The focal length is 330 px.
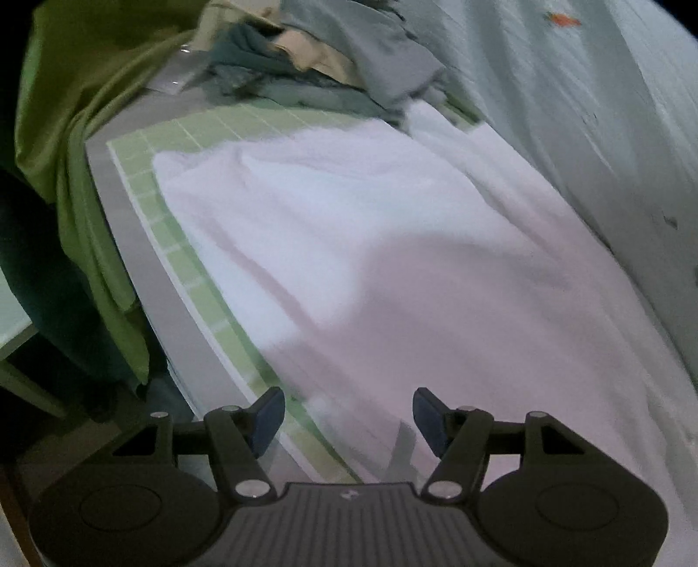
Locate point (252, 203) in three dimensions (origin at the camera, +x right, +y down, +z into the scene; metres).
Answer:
(-0.084, -0.088, 0.250)

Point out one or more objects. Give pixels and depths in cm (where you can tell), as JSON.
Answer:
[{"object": "pale pink garment", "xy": [371, 261], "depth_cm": 25.3}, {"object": "light green cloth", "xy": [65, 109]}, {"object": "green grid mat", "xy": [174, 144], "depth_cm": 27.5}]

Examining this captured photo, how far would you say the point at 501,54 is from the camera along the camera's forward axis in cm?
39.0

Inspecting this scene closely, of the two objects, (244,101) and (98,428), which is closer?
(244,101)

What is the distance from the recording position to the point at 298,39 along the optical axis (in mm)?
304

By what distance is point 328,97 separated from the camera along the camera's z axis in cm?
37.6

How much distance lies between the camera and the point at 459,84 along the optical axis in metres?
0.502

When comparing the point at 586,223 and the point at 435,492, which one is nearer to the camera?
the point at 435,492

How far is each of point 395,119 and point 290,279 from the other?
0.321 metres

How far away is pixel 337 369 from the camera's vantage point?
19.1 cm

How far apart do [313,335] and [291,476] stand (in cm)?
8.6

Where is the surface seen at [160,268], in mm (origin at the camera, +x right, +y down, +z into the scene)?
(-135, -29, 197)

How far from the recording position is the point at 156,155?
10.12 inches

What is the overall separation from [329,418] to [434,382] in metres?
0.078

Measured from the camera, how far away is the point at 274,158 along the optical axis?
29.5cm

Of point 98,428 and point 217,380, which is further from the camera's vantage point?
point 98,428

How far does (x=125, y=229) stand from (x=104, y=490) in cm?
23.0

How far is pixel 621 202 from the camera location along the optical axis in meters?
0.358
